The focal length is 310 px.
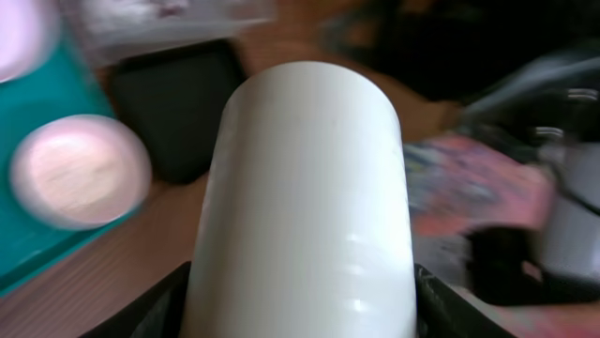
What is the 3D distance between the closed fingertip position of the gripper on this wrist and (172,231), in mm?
405

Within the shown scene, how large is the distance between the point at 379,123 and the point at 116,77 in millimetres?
431

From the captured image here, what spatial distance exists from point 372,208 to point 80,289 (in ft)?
1.32

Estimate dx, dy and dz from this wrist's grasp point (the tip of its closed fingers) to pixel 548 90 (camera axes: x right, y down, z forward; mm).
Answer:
(125, -73, 56)

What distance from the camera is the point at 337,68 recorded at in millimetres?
94

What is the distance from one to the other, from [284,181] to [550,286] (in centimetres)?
41.6

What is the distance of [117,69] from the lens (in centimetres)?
40.6

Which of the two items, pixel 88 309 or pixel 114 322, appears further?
pixel 88 309

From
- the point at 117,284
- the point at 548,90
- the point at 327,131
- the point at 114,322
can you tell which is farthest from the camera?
the point at 117,284

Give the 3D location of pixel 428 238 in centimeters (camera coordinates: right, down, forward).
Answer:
(18.4, 10.0, 43.8)

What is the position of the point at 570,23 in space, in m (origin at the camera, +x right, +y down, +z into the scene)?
(0.132, -0.072, 0.148)

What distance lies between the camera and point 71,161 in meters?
0.34

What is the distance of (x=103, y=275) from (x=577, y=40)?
1.545ft

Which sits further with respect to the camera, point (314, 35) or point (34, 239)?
point (314, 35)

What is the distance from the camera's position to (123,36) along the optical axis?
0.39 m

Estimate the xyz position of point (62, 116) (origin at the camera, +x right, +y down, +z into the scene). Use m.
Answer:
(-0.281, -0.062, 0.354)

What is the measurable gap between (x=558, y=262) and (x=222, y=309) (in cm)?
41.2

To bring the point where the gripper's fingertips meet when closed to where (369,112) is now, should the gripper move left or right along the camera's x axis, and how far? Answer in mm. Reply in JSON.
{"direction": "right", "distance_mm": 21}

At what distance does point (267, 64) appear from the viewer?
0.71 meters

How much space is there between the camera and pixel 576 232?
1.020 ft

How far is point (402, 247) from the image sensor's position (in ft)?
0.26

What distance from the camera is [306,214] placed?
0.07 m

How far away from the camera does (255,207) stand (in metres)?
0.07

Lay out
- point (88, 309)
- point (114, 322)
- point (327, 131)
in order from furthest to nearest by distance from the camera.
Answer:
point (88, 309) → point (327, 131) → point (114, 322)

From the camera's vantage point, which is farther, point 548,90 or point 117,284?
point 117,284

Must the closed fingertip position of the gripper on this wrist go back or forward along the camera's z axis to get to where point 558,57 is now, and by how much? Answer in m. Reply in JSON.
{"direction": "forward", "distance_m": 0.043}

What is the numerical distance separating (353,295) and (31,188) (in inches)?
14.90
